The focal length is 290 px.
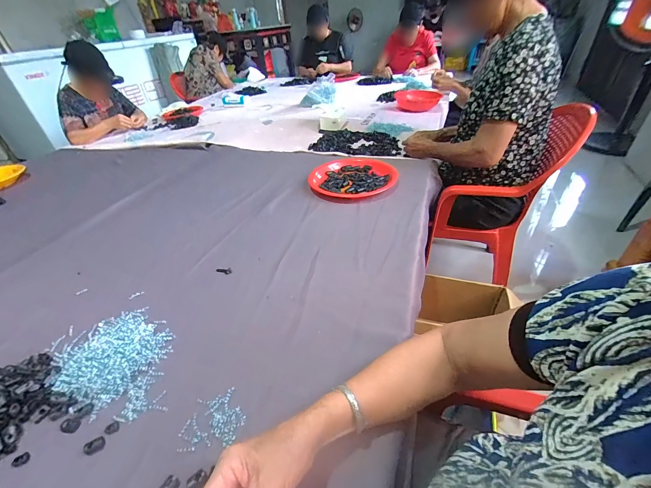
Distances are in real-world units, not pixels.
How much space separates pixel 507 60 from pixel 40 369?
1152mm

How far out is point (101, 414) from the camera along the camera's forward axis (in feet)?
1.33

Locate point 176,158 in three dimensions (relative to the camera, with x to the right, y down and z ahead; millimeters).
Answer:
(-680, -388, 1333)

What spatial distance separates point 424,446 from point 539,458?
0.21 meters

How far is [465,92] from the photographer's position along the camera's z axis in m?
1.86

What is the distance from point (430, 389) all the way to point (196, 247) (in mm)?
543

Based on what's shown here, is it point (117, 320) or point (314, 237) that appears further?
point (314, 237)

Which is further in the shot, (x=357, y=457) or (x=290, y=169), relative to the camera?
(x=290, y=169)

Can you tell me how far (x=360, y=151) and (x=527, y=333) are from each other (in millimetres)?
942

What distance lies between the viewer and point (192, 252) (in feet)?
2.12

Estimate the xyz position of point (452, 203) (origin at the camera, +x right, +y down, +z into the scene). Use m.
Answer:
(0.398, -0.126, 0.921)

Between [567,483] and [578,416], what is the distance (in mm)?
46

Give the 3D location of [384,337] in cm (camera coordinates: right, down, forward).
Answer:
(9.4, 14.7, 46.3)

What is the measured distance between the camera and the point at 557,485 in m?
0.21

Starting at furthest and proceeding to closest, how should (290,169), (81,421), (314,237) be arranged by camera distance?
1. (290,169)
2. (314,237)
3. (81,421)

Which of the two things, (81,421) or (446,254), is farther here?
(446,254)

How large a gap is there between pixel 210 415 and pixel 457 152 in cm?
87.1

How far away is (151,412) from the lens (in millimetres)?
400

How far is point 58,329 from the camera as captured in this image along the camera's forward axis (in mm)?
529

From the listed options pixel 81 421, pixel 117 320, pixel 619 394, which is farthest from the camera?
pixel 117 320

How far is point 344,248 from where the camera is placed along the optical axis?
2.110 ft

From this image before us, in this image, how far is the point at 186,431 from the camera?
0.38 m

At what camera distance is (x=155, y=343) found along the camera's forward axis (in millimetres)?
477
